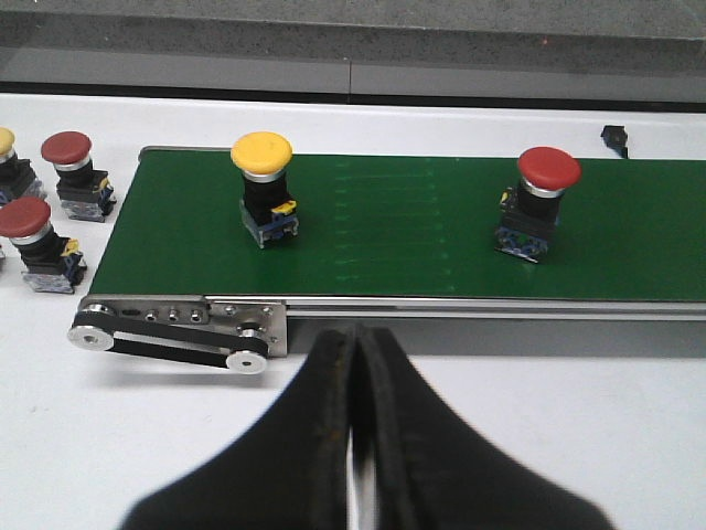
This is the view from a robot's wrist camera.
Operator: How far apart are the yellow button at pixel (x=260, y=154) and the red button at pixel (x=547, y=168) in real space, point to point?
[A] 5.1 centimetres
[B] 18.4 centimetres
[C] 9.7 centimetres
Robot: [B] 18.4 centimetres
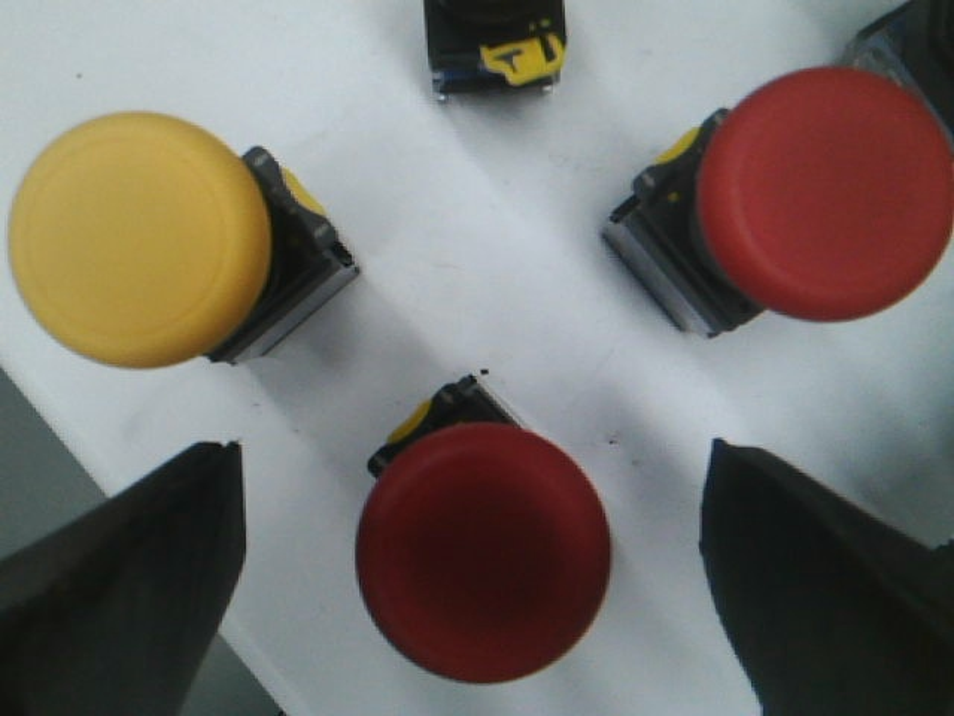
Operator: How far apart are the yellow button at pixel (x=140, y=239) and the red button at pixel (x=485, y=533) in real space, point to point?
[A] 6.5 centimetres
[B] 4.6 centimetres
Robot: [A] 6.5 centimetres
